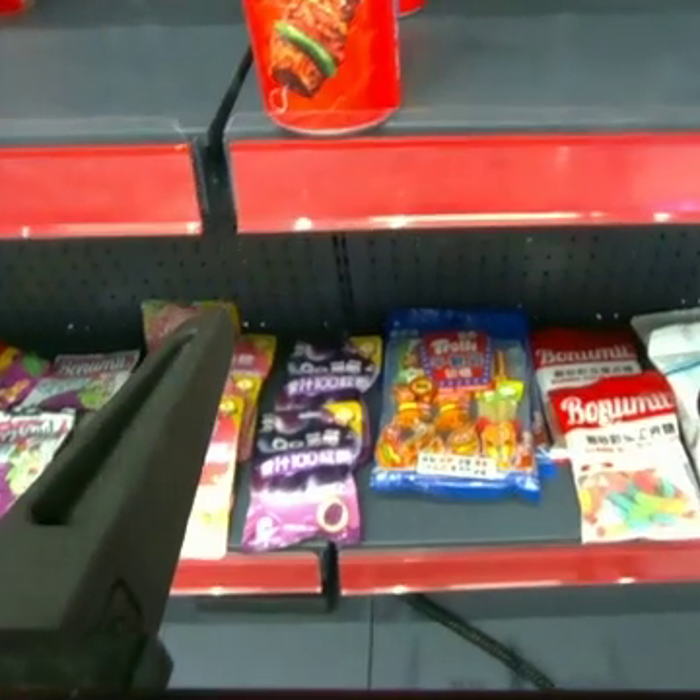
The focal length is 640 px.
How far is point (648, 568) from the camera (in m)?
0.599
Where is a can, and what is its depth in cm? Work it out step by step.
Position in the image: (321, 39)
Opposite edges: (255, 68), (397, 68)
Span in the image = 397 − 255 = 142 px
Actual span ≈ 6.1 cm
Distance = focal length × actual span / span in the image = 640 × 6.1 / 142 = 27.5 cm
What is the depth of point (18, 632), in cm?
6.4
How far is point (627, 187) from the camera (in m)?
0.291
